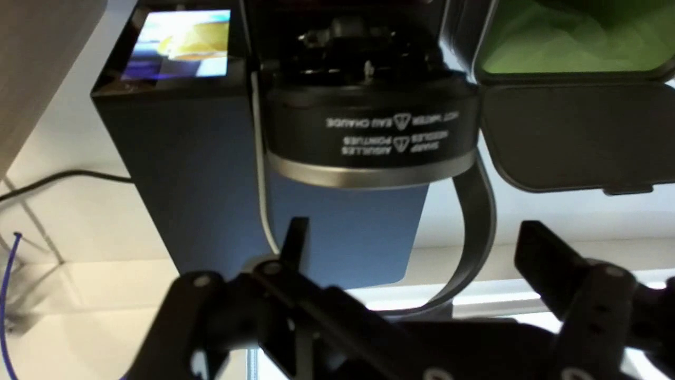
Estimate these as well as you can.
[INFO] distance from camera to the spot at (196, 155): 235 millimeters
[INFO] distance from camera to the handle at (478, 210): 207 millimeters
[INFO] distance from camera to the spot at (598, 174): 337 millimeters
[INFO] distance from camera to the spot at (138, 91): 205 millimeters
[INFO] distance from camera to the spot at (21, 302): 691 millimeters
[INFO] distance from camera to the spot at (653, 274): 1041 millimeters
